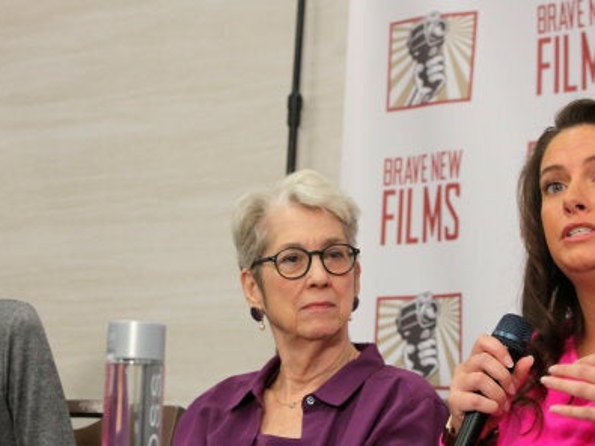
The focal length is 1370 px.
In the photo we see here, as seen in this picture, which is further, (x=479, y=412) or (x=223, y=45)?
(x=223, y=45)

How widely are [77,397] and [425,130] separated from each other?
1.57m

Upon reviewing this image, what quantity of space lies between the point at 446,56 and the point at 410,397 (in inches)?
41.7

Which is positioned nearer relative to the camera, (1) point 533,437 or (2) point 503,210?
(1) point 533,437

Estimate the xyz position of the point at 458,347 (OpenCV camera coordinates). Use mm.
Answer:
(388, 299, 3314)

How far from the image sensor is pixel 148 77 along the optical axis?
171 inches

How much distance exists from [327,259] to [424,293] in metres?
0.56

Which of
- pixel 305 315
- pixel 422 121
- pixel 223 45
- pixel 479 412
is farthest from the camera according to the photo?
pixel 223 45

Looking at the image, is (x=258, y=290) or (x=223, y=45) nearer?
(x=258, y=290)

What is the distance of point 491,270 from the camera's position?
3285 mm

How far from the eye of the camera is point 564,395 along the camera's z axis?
7.85ft

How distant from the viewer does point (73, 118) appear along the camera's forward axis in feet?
14.8

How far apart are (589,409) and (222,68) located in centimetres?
238

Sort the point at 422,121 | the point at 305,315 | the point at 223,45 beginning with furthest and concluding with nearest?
the point at 223,45
the point at 422,121
the point at 305,315

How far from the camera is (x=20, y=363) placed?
3.15 meters

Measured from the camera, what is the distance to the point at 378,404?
271cm

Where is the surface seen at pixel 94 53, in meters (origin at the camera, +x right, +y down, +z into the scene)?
(-0.67, -0.56, 4.49)

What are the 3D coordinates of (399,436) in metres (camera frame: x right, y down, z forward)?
(0.20, 0.41, 2.67)

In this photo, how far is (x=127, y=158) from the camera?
4359 millimetres

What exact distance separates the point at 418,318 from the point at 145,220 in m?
1.22

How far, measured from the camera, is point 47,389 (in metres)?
3.12

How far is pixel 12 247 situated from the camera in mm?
4575

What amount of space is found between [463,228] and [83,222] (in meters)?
1.54
